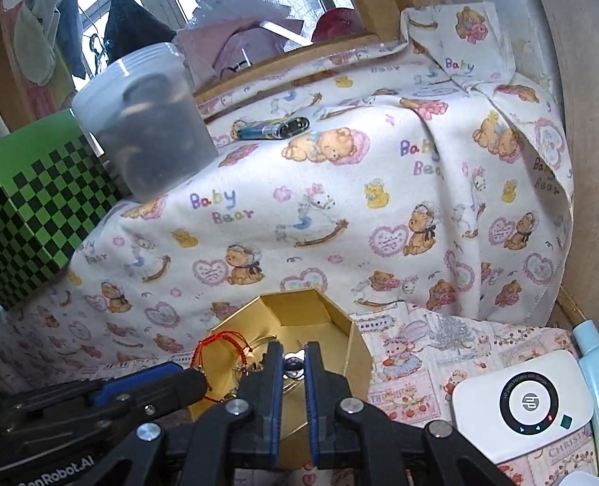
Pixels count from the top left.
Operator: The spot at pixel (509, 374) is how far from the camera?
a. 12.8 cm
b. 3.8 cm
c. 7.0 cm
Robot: a.
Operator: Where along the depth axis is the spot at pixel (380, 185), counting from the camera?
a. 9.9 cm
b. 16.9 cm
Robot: b.
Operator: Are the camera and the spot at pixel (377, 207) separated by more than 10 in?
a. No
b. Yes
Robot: a.
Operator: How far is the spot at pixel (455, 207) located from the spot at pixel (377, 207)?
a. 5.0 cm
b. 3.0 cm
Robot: a.
